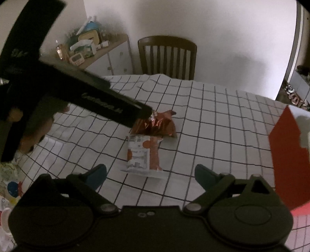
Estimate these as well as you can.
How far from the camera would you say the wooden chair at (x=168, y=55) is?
969 mm.

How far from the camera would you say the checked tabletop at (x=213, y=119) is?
338 mm.

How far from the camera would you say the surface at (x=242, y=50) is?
792 mm.

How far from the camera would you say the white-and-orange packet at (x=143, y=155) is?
252 mm.

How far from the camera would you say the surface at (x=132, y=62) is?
1094 mm.

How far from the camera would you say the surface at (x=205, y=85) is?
444 mm.

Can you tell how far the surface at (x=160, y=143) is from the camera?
301 mm.

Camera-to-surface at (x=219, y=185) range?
74 mm.

